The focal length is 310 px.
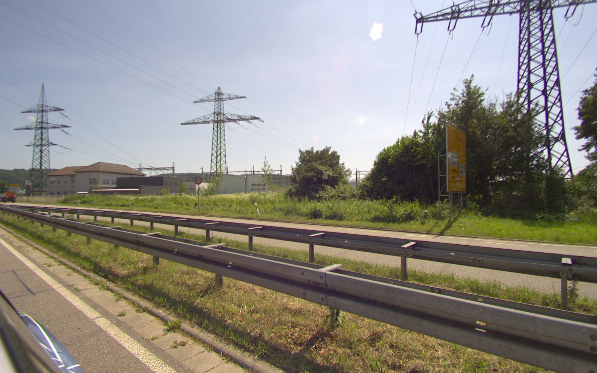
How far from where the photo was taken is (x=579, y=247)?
10.4 meters

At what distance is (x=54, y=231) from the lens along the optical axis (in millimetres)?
10996

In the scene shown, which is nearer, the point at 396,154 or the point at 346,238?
the point at 346,238

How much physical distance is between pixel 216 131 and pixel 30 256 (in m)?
61.4

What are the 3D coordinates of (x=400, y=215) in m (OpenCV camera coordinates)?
(5.67, 1.58, 16.52)

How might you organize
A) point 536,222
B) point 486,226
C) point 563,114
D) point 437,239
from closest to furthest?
point 437,239
point 486,226
point 536,222
point 563,114

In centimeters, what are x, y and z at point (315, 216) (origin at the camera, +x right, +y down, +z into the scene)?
(139, 197, 2002)

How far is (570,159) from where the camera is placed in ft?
77.5

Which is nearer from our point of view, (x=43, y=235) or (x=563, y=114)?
(x=43, y=235)

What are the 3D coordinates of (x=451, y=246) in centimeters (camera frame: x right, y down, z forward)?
(514, 193, 1013)

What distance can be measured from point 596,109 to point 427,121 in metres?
10.1

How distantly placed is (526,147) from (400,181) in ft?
29.1

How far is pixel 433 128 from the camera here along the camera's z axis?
72.8ft

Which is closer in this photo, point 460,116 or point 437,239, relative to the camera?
point 437,239

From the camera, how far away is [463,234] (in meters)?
13.4

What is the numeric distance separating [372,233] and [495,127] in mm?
12864

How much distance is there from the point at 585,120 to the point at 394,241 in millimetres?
19184

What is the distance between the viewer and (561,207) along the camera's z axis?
17948mm

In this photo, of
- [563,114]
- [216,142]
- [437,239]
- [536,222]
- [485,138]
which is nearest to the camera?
[437,239]

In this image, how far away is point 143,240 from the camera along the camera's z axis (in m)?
9.43

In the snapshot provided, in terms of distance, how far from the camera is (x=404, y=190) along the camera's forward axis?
24.4 m

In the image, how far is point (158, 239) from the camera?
9.61m

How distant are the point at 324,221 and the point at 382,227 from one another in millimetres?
4042
